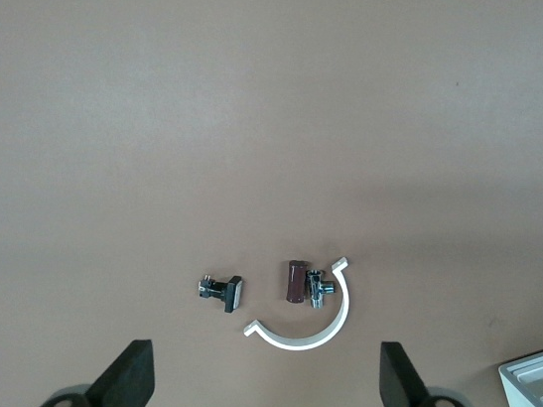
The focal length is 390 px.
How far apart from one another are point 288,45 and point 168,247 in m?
0.350

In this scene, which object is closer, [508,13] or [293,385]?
[508,13]

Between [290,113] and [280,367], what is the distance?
410 millimetres

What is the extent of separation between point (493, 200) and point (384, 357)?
0.527 m

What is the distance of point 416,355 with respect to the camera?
617mm

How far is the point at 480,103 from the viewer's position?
0.550 metres

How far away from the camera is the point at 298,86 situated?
55.8 cm

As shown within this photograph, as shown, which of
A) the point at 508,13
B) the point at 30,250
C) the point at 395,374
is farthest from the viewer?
the point at 30,250

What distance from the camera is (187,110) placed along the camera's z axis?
1.873ft

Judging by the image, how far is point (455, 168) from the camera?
566 millimetres

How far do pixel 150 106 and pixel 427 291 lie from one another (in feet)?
1.675

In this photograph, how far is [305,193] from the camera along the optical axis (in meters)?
0.582

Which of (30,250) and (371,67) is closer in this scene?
(371,67)

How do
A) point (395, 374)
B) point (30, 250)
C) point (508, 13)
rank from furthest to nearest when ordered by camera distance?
point (30, 250) → point (508, 13) → point (395, 374)

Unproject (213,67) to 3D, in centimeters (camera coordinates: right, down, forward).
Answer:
(-8.2, -19.4, 55.9)

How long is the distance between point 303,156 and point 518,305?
1.398 ft

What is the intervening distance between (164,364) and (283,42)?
54.1cm

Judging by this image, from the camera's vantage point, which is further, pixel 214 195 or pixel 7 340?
pixel 7 340

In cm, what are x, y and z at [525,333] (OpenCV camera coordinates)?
(42.0, 21.4, 60.4)

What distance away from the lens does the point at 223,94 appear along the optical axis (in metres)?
0.565

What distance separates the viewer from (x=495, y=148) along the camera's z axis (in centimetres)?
55.9

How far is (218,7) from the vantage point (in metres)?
0.547

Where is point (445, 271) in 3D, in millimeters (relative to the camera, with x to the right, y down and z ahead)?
(276, 108, 592)
